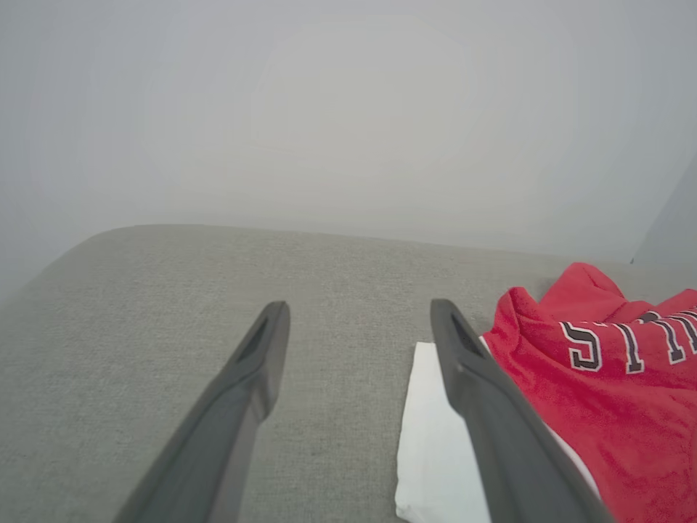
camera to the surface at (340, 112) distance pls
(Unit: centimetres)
The depth is 58.2cm.
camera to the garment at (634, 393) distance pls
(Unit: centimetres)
The depth is 24.2cm.
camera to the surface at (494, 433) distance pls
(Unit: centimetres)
The depth is 6.4cm.
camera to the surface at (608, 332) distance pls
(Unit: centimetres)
The depth is 25.8cm.
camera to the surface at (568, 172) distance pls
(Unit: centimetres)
The depth is 63.5cm.
